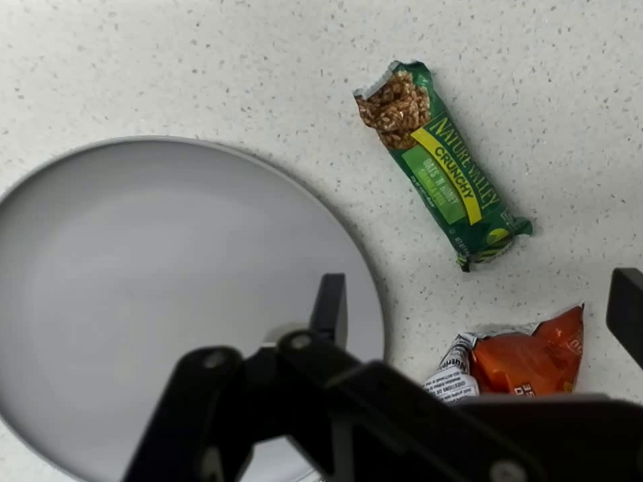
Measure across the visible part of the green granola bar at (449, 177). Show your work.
Physical size ≈ 13.1 cm
Edge pixels: (383, 77), (500, 252)
Apparent size = sqrt((500 - 383)^2 + (252 - 77)^2) = 211 px
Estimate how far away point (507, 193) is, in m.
0.316
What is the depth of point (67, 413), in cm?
33.9
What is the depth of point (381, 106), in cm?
27.8
